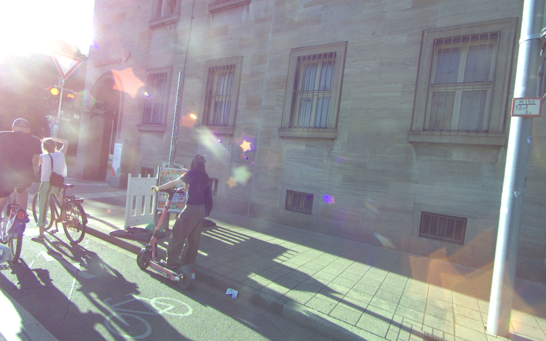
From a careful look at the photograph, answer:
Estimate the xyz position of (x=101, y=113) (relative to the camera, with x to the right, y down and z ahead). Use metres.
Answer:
(-8.54, -3.07, 13.89)

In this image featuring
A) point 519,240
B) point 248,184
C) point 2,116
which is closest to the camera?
point 519,240

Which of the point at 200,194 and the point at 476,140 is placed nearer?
the point at 200,194

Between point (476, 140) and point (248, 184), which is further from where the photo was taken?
point (248, 184)

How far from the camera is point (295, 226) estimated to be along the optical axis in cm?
754

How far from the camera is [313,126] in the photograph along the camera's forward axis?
7764 millimetres

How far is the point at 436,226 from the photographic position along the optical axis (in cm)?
603

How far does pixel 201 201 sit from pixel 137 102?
9.47 metres

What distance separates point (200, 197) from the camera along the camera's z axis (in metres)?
3.99

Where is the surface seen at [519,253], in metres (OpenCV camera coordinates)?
(2.55, 0.76, 2.92)

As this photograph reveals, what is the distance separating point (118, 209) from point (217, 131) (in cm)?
362

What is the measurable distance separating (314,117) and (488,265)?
500 centimetres

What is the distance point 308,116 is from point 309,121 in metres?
0.13

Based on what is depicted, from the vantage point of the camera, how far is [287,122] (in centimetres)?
784

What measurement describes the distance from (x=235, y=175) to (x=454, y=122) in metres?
5.85

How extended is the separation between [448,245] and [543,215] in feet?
5.30

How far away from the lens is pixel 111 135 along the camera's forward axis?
14691 millimetres

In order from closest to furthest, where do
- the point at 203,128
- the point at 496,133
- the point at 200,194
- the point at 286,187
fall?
1. the point at 200,194
2. the point at 496,133
3. the point at 286,187
4. the point at 203,128

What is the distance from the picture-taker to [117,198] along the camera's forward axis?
957 cm

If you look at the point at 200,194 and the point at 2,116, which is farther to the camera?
the point at 2,116

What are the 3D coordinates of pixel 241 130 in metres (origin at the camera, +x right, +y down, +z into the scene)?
(-1.02, -1.42, 8.73)

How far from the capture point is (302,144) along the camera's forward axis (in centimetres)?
760

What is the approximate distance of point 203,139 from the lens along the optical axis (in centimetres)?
956
